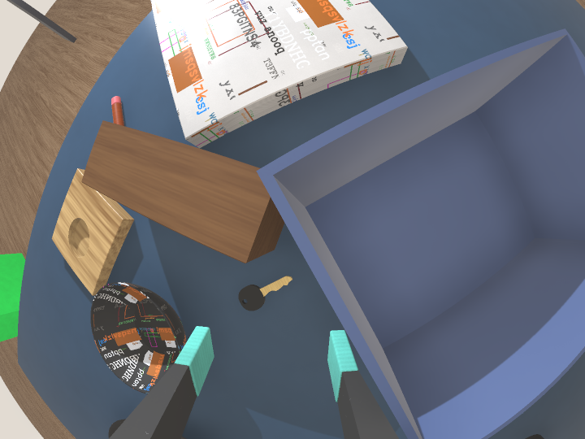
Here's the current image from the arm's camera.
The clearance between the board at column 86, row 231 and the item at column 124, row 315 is 30 mm.
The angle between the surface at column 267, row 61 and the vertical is 90 degrees.
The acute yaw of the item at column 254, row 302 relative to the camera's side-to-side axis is 28 degrees.
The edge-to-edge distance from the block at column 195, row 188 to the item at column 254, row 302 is 20 mm.
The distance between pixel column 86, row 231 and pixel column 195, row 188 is 179 mm.
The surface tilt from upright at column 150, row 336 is 90 degrees.
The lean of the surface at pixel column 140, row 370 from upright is 27 degrees.
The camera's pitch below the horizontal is 83 degrees.
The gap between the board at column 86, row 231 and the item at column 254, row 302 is 115 mm.
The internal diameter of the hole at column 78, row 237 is 39 mm.
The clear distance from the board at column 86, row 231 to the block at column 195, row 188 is 24 mm.
